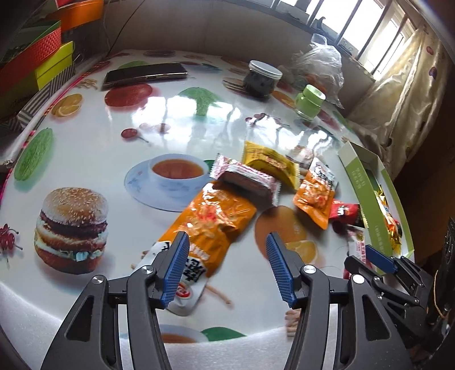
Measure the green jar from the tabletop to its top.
0.061 m
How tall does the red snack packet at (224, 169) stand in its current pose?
0.020 m
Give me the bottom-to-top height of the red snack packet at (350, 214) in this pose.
0.030 m
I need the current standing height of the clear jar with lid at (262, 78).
0.058 m
